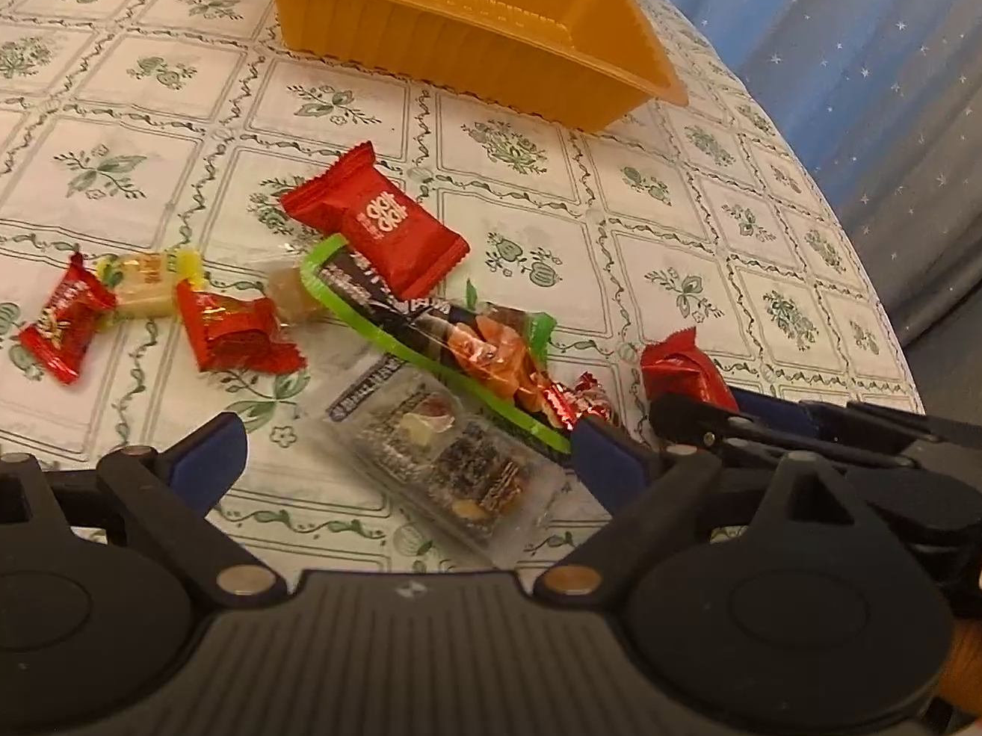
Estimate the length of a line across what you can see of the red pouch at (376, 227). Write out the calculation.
Physical size ≈ 6.4 cm
Endpoints: (324, 173), (433, 286)
Apparent size = sqrt((433 - 324)^2 + (286 - 173)^2) = 157 px
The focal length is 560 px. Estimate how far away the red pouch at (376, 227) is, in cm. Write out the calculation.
Depth = focal length * physical size / apparent size = 560 * 6.4 / 157 = 22.8 cm
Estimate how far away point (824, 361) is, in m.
0.290
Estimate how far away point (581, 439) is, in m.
0.133
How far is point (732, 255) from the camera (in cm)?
32.4
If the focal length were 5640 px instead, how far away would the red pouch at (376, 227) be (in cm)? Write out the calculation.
Depth = focal length * physical size / apparent size = 5640 * 6.4 / 157 = 229.9 cm
